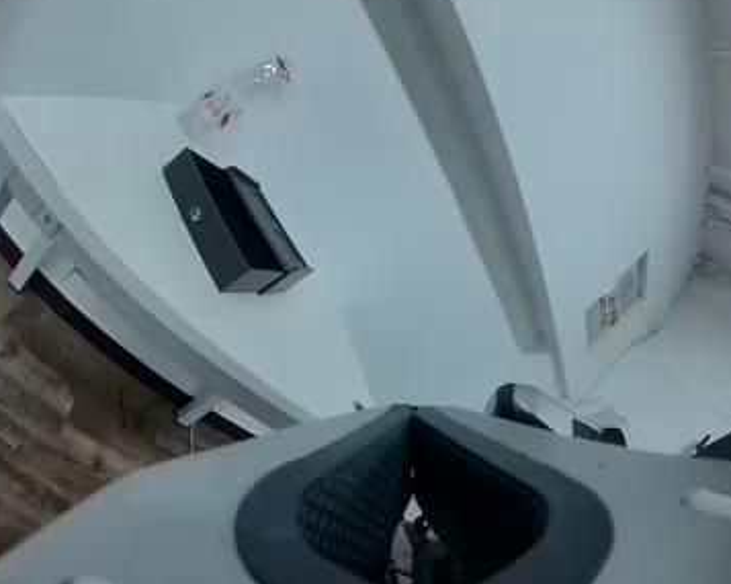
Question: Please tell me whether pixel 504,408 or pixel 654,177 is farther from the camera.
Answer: Pixel 654,177

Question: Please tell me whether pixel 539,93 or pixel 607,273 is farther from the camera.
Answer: Pixel 607,273

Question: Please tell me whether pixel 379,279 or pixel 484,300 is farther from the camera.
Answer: Pixel 484,300

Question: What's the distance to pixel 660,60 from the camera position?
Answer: 82.5 centimeters

